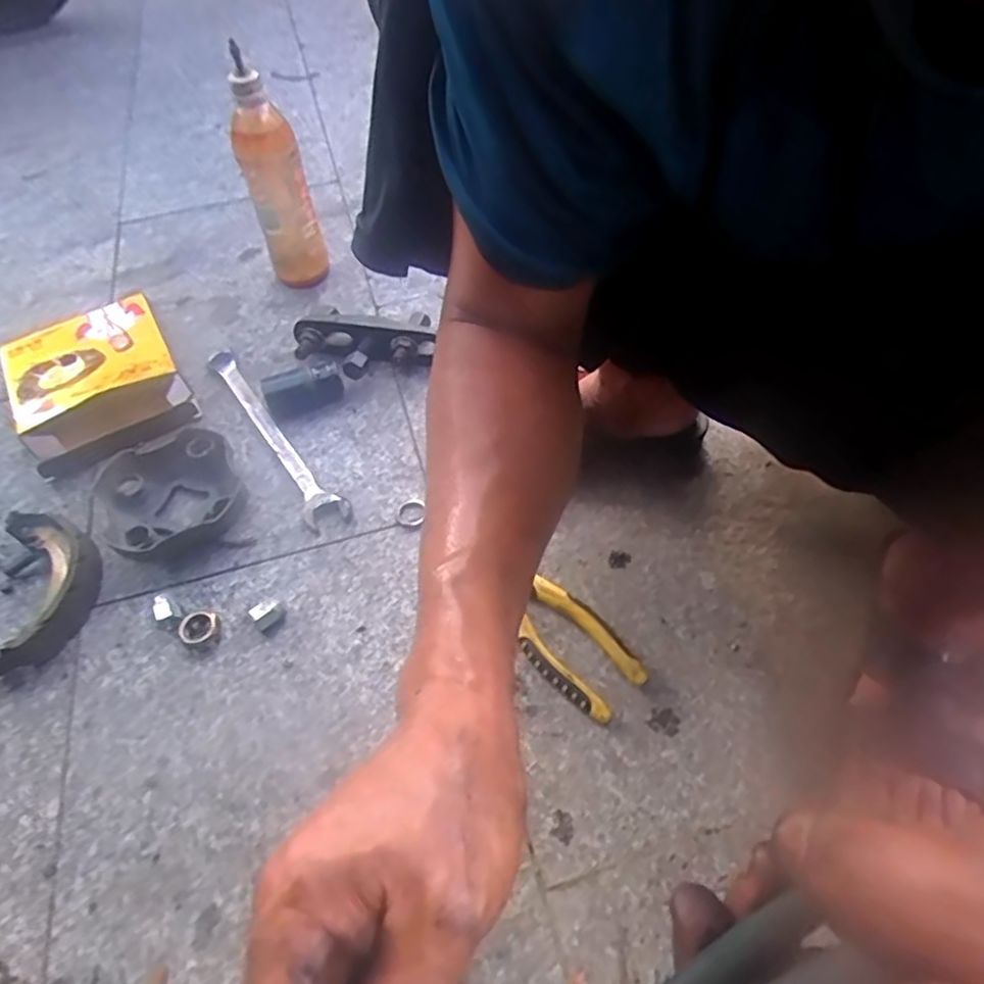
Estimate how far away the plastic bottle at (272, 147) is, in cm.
69.2
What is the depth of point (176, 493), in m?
0.562
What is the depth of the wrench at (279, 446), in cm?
63.5
